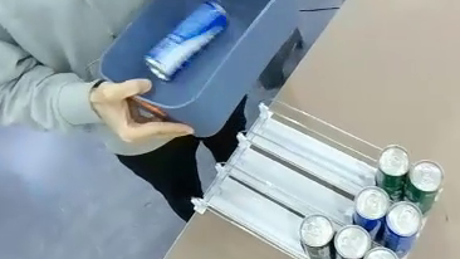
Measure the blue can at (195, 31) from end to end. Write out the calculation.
Real span ≈ 14.6 cm
Edges: (152, 72), (221, 8)
Span in the image = √((221 − 152)² + (72 − 8)²) = 94 px
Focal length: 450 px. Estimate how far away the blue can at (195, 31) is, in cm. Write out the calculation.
Depth = focal length × real span / span in the image = 450 × 14.6 / 94 = 69.9 cm
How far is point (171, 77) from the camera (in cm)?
66.2
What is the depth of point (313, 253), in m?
0.689
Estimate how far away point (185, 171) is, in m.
1.136
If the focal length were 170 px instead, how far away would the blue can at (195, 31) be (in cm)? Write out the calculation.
Depth = focal length × real span / span in the image = 170 × 14.6 / 94 = 26.4 cm
